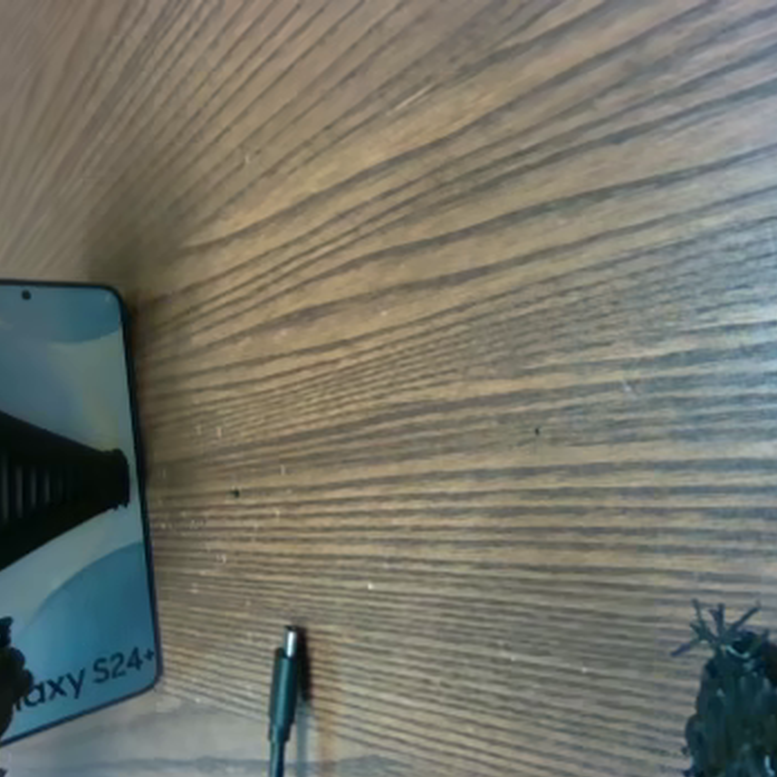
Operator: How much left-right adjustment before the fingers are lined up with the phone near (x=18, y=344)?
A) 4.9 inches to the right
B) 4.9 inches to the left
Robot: B
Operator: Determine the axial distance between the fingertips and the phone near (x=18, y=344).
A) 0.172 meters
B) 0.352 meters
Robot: A
